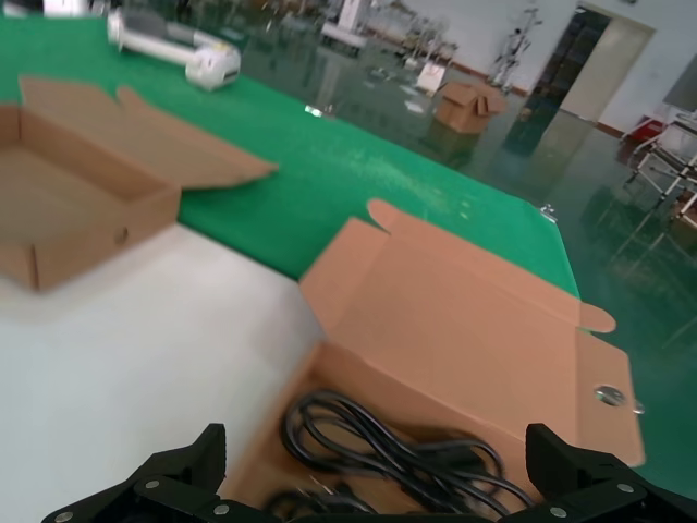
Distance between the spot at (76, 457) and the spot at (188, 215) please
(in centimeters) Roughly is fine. Straight line: 29 cm.
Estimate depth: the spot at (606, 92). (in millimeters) About 5229 mm from the camera.
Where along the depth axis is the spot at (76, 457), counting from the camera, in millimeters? Approximately 272 mm.
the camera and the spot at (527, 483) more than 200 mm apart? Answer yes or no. yes
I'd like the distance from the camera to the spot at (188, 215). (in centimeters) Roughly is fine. Close to 50 cm.
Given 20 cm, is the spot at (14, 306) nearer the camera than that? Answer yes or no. no
